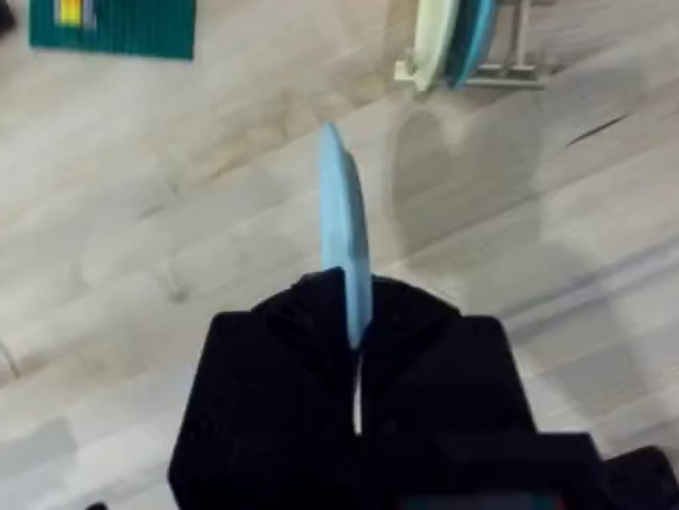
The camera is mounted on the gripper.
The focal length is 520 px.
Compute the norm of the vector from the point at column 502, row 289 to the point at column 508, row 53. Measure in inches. 8.0 in.
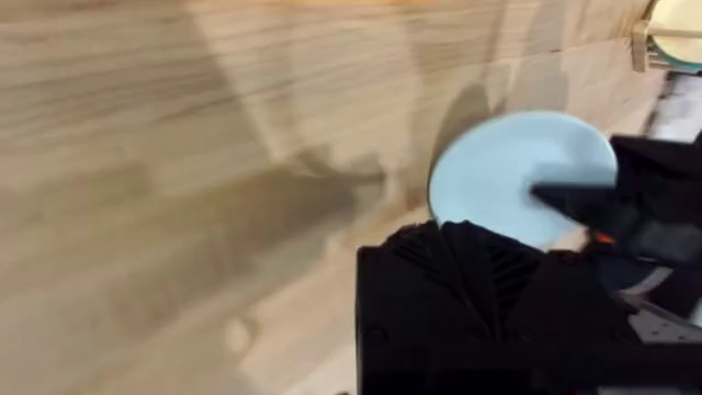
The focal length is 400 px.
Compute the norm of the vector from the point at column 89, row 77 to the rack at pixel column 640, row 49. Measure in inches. 25.7 in.
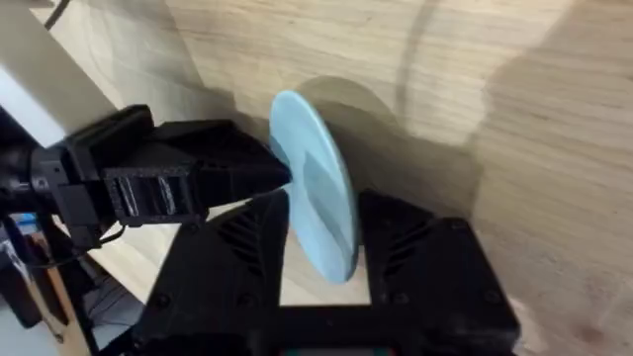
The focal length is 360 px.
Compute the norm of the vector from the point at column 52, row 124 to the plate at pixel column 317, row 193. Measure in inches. 6.2 in.
